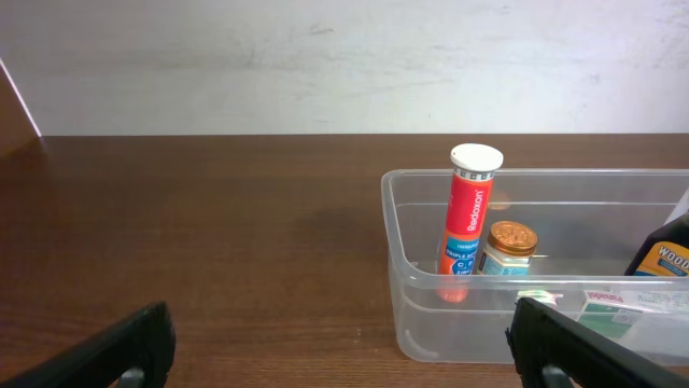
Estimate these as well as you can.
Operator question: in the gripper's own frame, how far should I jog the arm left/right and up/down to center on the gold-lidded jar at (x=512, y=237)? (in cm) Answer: right by 14.4 centimeters, down by 9.2 centimeters
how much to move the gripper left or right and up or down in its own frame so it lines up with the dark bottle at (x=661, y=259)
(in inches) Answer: right by 10.0 inches, down by 3.8 inches
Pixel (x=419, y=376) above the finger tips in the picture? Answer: no
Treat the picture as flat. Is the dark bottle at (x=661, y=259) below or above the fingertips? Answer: above
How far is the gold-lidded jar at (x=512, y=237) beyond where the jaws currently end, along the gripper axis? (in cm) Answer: 18.2 centimeters
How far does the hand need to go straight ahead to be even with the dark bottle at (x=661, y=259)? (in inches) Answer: 6.2 inches
